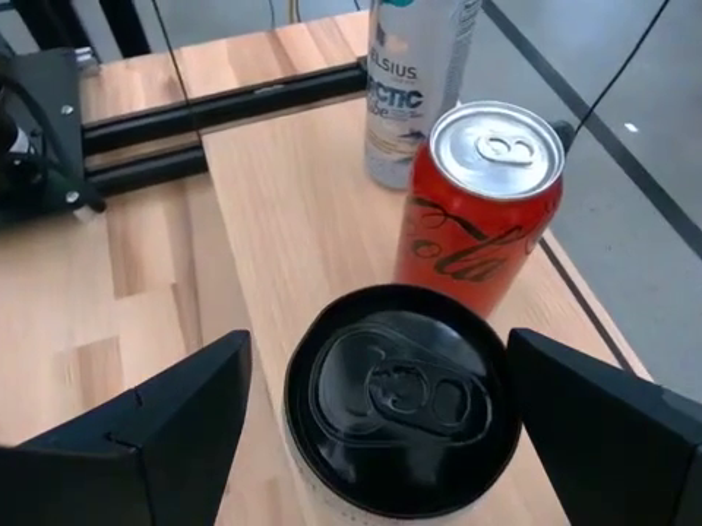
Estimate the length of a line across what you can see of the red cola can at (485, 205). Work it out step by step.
Physical size ≈ 6.0 cm
Edges: (410, 174), (543, 229)
Size in pixels = √((543 - 410)² + (229 - 174)²) = 144 px
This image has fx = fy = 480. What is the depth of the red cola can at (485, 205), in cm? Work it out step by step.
Depth = focal length · physical size / size in pixels = 480 · 6.0 / 144 = 20.0 cm
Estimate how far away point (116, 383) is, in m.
0.316
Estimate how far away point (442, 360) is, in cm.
11.5
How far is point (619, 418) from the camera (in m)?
0.070
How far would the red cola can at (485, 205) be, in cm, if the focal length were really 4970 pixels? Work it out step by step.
Depth = focal length · physical size / size in pixels = 4970 · 6.0 / 144 = 207.1 cm
